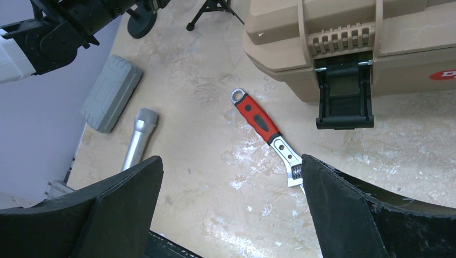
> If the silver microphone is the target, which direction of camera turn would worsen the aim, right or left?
right
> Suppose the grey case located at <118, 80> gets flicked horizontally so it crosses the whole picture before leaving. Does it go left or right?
right
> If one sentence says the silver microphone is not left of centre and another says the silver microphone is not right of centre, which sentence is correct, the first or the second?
the second
